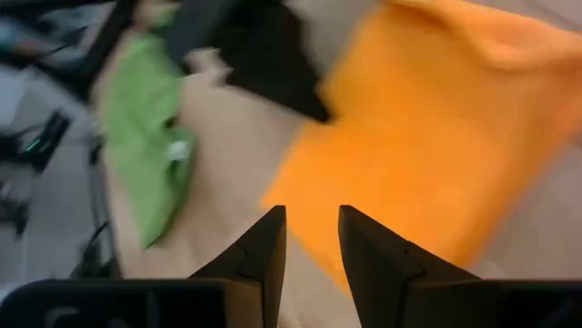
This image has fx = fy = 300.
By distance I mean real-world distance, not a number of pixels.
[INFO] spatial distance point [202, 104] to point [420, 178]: 274 mm
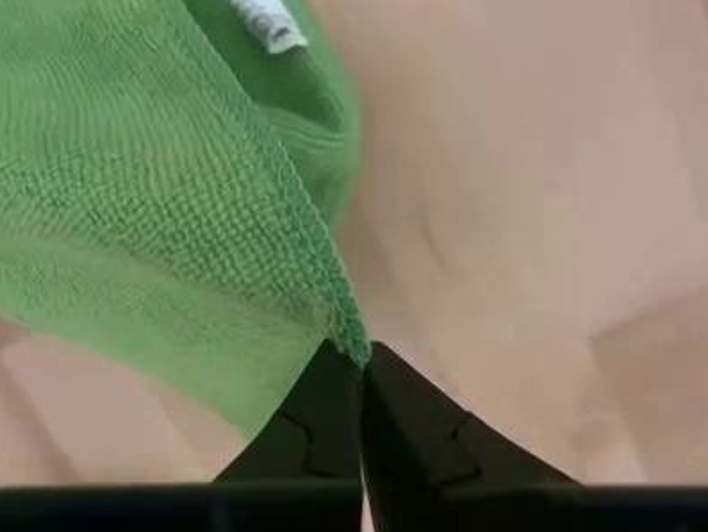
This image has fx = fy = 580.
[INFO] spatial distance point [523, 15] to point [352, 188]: 69 mm
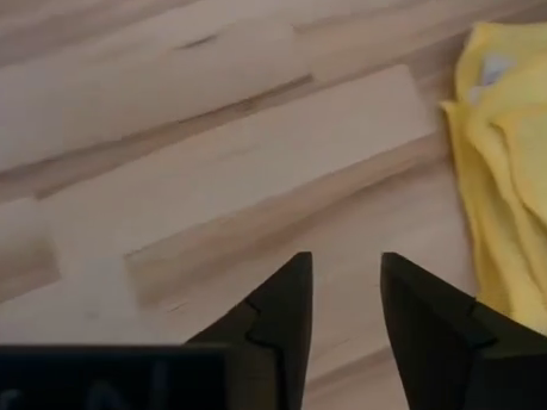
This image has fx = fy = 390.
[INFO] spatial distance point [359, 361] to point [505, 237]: 101 mm
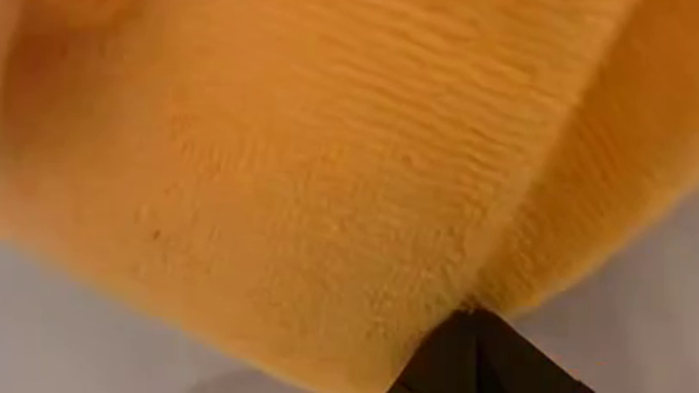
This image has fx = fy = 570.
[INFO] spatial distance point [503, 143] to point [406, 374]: 43 mm
